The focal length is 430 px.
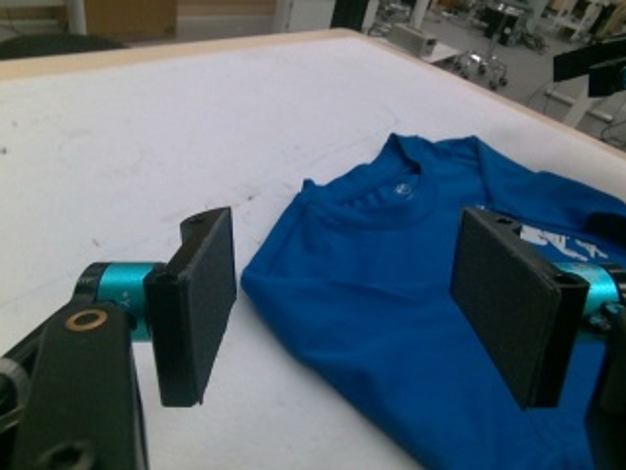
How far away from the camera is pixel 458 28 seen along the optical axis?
343.5cm

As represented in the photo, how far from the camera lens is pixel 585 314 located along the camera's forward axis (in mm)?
78

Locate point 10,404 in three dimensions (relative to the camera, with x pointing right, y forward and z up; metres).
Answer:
(-0.045, 0.062, -0.025)

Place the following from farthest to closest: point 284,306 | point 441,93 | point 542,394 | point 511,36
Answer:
point 511,36 → point 441,93 → point 284,306 → point 542,394

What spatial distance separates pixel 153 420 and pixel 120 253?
90 millimetres

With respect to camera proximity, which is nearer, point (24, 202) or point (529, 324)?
point (529, 324)

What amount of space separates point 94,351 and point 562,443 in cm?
19.8

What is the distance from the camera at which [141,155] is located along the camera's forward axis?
28.1cm

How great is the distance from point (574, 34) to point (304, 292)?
13.761ft

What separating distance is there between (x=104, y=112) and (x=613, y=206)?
401 mm

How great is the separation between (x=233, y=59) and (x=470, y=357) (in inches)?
15.12

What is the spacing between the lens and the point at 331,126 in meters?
0.382

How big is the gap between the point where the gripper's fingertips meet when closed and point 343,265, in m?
0.129

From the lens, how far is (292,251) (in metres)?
0.237

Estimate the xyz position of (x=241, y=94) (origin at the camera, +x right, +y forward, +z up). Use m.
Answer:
(-0.066, 0.389, 0.129)

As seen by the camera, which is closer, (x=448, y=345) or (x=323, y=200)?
(x=448, y=345)

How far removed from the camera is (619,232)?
1.083 feet

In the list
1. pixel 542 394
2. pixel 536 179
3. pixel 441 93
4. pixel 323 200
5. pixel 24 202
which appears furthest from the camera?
pixel 441 93

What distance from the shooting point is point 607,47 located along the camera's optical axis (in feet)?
1.114

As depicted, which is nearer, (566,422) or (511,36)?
(566,422)

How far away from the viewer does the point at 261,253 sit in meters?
0.229

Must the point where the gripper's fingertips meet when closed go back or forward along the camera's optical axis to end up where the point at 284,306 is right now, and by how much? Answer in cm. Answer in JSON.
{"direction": "forward", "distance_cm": 8.2}

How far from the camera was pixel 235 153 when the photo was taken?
30.9 cm

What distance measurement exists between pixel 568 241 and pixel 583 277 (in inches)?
10.77

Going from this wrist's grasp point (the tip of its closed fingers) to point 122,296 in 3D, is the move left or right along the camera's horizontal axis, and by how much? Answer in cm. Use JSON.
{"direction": "left", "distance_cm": 4.4}

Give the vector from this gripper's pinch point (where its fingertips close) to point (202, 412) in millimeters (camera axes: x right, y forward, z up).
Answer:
(-51, 50, -66)

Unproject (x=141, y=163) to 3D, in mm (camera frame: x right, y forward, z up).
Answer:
(-112, 274, 47)
